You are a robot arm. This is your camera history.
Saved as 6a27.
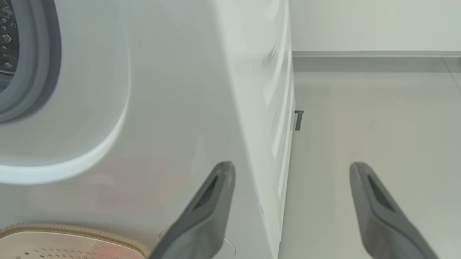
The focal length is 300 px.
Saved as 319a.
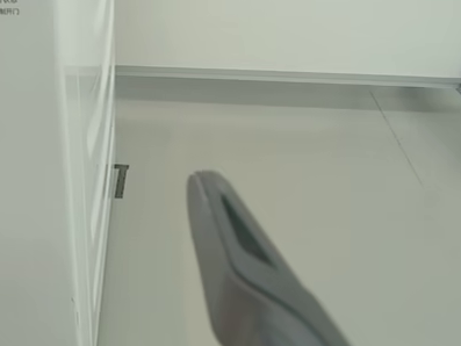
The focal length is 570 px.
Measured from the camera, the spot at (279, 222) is 79.7 cm away.
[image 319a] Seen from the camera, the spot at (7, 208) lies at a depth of 33.5 cm.
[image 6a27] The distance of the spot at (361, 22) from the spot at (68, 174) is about 71.8 cm.
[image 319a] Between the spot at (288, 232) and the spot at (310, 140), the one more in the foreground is the spot at (288, 232).
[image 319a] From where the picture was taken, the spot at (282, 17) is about 92.9 cm away.
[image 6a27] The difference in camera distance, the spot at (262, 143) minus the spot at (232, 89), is 9.1 cm.
